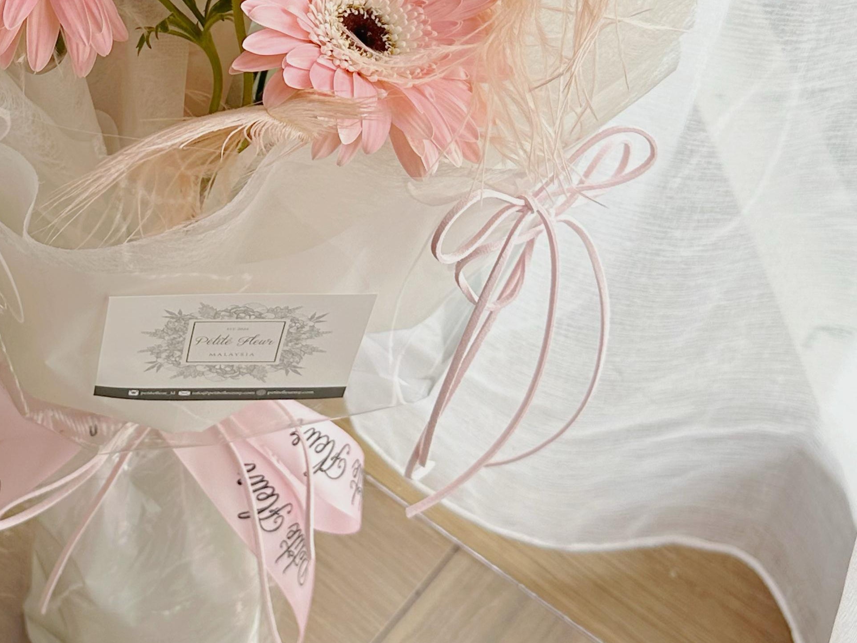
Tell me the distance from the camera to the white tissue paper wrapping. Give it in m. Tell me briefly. 0.744 metres or so.
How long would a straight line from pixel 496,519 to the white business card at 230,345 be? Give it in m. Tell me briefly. Best guess: 0.432 metres.
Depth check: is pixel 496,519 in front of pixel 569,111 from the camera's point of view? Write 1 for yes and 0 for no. 0
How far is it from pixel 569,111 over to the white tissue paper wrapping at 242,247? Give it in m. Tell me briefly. 0.115 metres or so.
